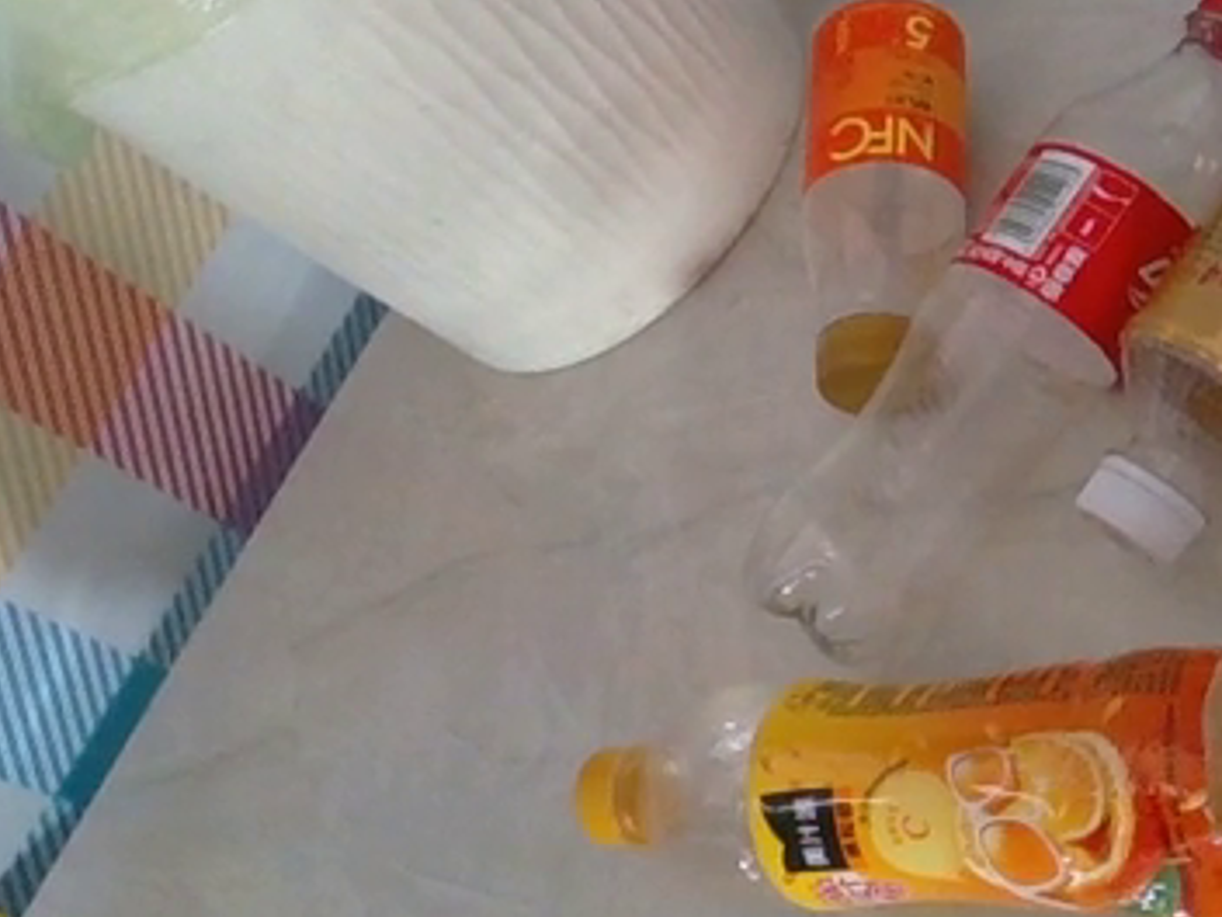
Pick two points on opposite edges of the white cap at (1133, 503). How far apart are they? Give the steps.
True span ≈ 2.9 cm
Endpoints: (1094, 477), (1190, 541)
Span in pixels = √((1190 − 1094)² + (541 − 477)²) = 115 px
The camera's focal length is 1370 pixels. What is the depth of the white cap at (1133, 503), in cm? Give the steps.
Distance from the camera = focal length × true span ÷ span in pixels = 1370 × 2.9 ÷ 115 = 34.5 cm
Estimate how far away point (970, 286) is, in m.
0.404
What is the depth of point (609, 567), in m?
0.531
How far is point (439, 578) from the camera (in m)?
0.596
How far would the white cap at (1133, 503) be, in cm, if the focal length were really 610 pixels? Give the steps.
Distance from the camera = focal length × true span ÷ span in pixels = 610 × 2.9 ÷ 115 = 15.4 cm
